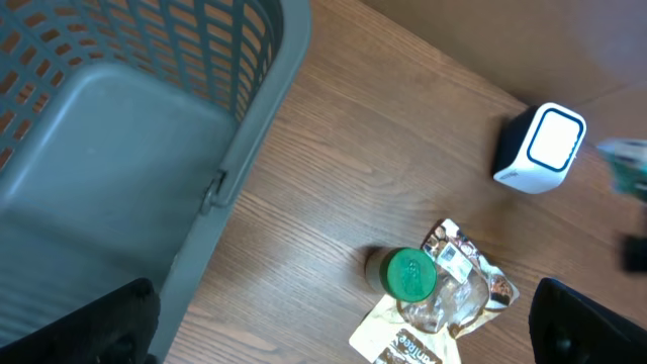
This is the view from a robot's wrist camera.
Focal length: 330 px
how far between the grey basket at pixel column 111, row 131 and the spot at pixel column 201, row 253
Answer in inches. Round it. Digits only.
14
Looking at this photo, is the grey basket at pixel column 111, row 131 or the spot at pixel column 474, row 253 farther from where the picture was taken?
spot at pixel column 474, row 253
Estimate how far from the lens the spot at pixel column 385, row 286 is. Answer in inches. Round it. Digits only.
16
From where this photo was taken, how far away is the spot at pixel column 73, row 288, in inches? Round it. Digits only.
15
